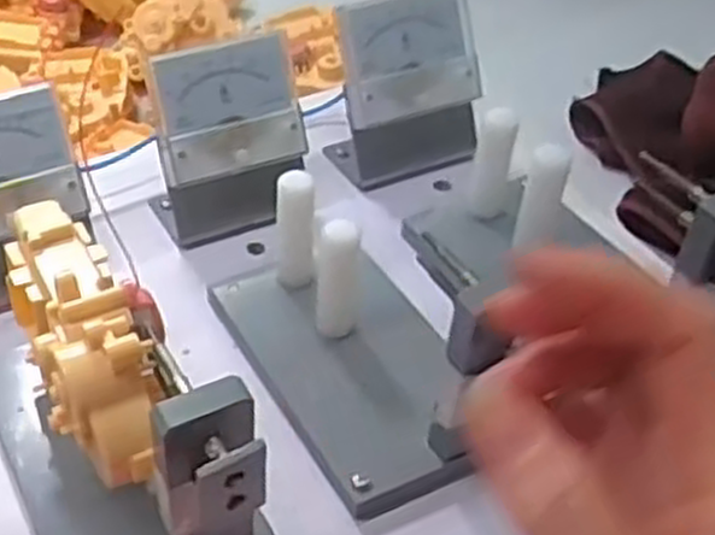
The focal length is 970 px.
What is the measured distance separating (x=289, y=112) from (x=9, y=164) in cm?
12.3

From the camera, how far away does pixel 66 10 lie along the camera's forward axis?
654 mm

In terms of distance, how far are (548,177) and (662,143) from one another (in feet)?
0.626

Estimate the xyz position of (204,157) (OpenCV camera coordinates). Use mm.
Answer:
(-66, -47, 411)

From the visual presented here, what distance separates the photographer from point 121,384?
0.891 ft

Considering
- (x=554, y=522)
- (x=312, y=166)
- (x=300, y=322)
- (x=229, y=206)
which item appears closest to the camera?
(x=554, y=522)

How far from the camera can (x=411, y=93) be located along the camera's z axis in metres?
0.453

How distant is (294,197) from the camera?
1.209 ft

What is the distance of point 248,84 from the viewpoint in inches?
16.40

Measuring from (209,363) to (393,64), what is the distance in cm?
16.8

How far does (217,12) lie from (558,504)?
0.432m

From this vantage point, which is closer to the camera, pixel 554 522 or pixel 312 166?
pixel 554 522

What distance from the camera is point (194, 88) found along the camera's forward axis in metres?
0.406

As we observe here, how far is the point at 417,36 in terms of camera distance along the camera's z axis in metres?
0.456

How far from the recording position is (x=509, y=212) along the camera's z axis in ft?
1.394

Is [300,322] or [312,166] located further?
[312,166]

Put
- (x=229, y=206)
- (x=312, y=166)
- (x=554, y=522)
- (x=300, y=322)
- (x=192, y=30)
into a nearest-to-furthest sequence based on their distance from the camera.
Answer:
(x=554, y=522) → (x=300, y=322) → (x=229, y=206) → (x=312, y=166) → (x=192, y=30)

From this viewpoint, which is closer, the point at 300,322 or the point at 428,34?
the point at 300,322

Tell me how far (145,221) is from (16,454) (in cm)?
14.2

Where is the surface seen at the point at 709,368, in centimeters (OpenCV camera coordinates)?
(7.9, 2.3, 23.5)

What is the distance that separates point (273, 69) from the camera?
420 millimetres

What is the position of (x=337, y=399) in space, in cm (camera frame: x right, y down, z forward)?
(-0.8, 4.8, 35.5)

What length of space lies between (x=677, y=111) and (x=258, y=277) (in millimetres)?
307
